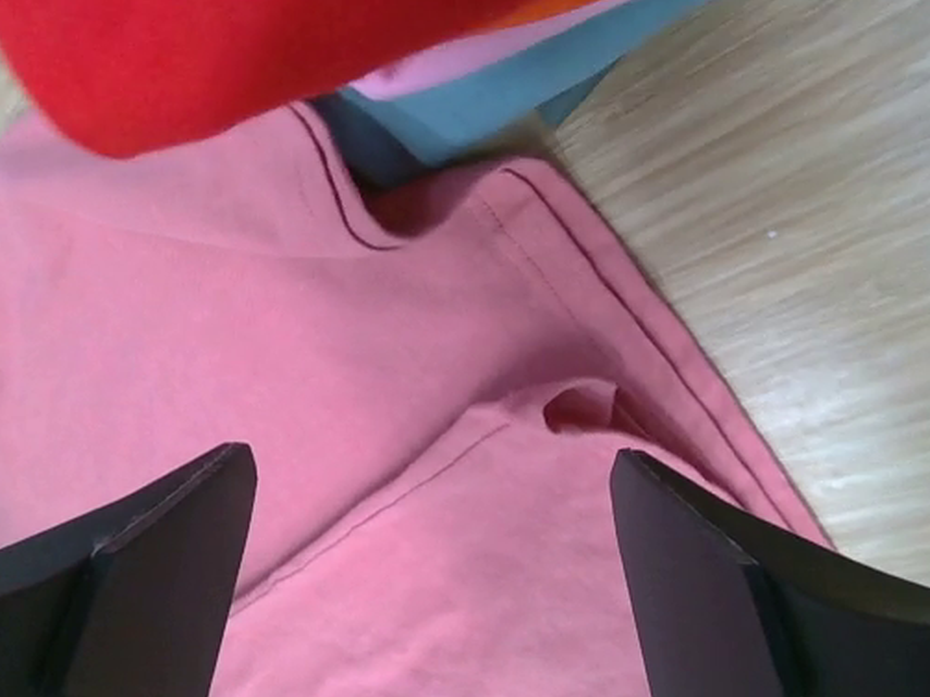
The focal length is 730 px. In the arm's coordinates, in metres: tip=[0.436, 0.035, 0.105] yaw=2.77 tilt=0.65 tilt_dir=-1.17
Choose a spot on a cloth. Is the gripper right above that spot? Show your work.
Cloth: pixel (435, 357)
Where the gripper would land: (570, 325)
Offset right in the image ≈ -0.047 m
Offset up in the image ≈ -0.020 m
Image right, in the arm's axes = (cos(yaw), sin(yaw)) = (cos(2.77), sin(2.77)) = (-0.932, 0.363)
Image up, in the arm's axes = (-sin(yaw), cos(yaw)) = (-0.363, -0.932)
Move = offset right × image right + offset up × image up = -0.047 × (-0.932, 0.363) + (-0.020) × (-0.363, -0.932) = (0.051, 0.002) m
New position = tip + move = (0.436, 0.035) + (0.051, 0.002) = (0.487, 0.037) m
Distance to move = √(0.051² + 0.002²) = 0.051 m
Lined up (within 0.02 m)? 0.051 ≥ 0.02, so no
